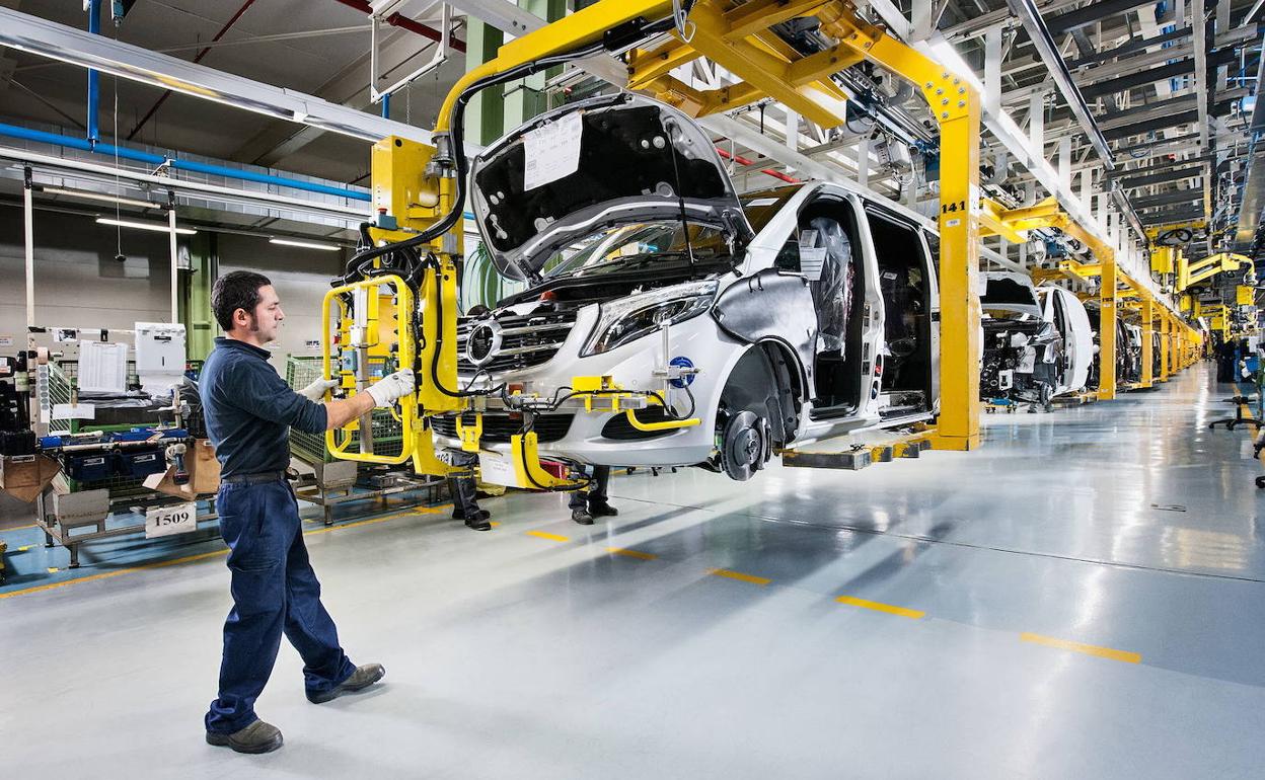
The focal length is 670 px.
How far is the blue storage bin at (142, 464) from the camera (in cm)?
423.8
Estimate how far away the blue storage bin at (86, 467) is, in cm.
411.3
